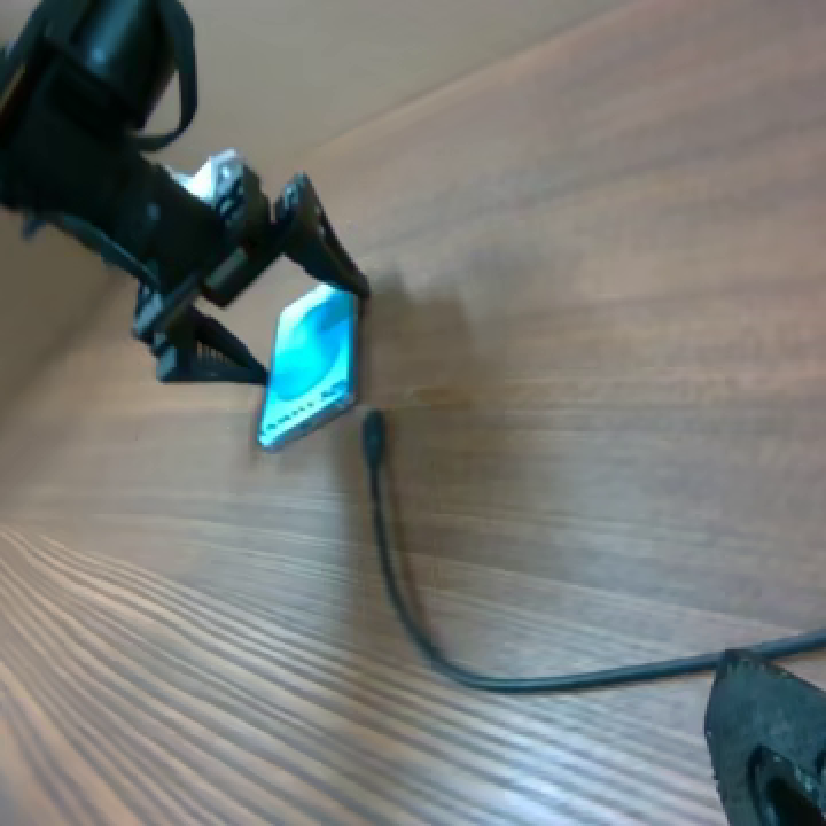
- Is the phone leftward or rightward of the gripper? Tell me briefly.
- The side of the gripper that the phone is on is the left.
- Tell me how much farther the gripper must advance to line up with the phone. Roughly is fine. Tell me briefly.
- The phone lies ahead of the gripper tips, along the gripper axis, by 36 cm.
